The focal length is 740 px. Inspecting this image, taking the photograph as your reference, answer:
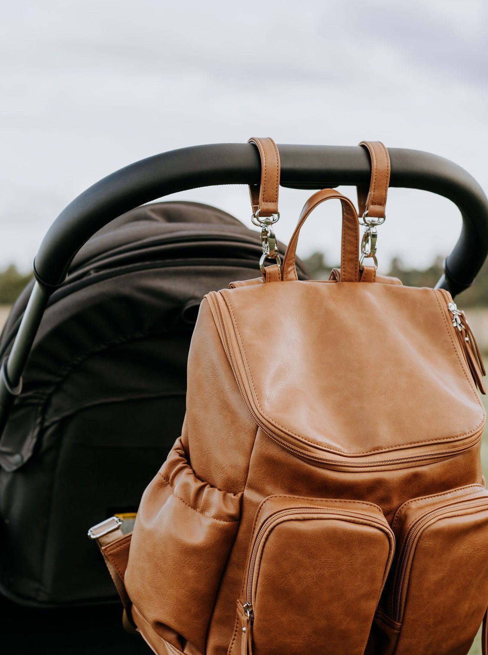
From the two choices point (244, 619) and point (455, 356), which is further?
point (455, 356)

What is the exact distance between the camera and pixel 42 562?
129 cm

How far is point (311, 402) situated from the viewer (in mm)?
798

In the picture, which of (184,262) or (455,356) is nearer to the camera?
(455,356)

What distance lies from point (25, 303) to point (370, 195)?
2.16ft

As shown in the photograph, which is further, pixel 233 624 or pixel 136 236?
pixel 136 236

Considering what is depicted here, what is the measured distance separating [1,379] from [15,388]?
0.03 m

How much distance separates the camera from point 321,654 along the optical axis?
2.60ft

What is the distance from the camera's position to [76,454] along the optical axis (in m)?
1.25

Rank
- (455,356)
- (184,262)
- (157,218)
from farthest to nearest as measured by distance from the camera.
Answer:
1. (157,218)
2. (184,262)
3. (455,356)

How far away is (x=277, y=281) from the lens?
0.86 meters

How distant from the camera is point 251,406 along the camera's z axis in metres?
0.77

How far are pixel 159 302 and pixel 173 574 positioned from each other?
46 centimetres

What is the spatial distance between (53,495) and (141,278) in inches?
16.3

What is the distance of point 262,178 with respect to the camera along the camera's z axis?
823 millimetres

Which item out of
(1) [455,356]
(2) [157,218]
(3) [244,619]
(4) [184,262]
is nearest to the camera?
(3) [244,619]

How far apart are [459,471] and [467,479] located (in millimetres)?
26

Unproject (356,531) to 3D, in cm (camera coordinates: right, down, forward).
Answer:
(12, 21, 76)

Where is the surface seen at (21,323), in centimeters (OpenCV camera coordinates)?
(-33, -1, 108)

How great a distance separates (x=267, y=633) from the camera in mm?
772

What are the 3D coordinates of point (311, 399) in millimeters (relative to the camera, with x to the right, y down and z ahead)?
(73, 77, 800)

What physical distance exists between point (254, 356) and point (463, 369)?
0.30 metres

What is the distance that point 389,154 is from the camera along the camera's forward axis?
35.3 inches
